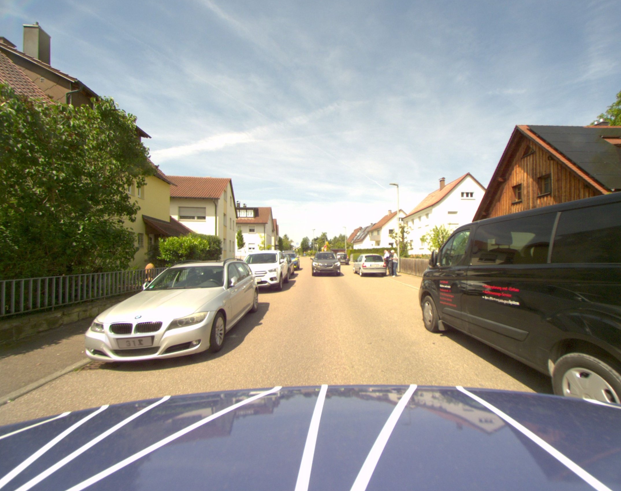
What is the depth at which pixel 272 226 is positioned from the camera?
51.5m

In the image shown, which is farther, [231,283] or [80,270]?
[80,270]

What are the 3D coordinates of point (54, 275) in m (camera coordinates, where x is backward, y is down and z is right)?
(-5.90, 0.66, -5.41)

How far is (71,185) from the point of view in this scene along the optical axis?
20.0 ft

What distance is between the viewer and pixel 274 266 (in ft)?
35.5

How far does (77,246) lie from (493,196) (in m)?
23.3

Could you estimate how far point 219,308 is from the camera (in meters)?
4.51

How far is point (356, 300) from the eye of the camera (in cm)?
880

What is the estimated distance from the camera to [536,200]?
1562cm

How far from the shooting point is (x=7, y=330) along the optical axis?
476 centimetres

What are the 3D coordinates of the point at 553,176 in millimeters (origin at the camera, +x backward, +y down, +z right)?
(-14450, -3914, 14016)

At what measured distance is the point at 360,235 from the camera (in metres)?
74.9

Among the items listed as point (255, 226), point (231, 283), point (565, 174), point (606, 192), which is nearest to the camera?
point (231, 283)

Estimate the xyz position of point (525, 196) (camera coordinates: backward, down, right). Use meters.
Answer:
(-16.43, -3.17, 14.06)

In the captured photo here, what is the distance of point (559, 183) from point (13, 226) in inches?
853

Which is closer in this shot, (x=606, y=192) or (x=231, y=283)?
(x=231, y=283)

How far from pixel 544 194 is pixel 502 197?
331 centimetres

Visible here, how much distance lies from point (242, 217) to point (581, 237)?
44.7m

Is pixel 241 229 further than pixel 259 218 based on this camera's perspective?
No

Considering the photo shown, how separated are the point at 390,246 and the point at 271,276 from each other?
42313 mm

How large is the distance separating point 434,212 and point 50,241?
31926 millimetres

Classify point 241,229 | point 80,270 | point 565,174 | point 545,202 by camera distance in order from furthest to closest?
point 241,229 > point 545,202 > point 565,174 > point 80,270

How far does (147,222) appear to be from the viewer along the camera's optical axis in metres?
15.6
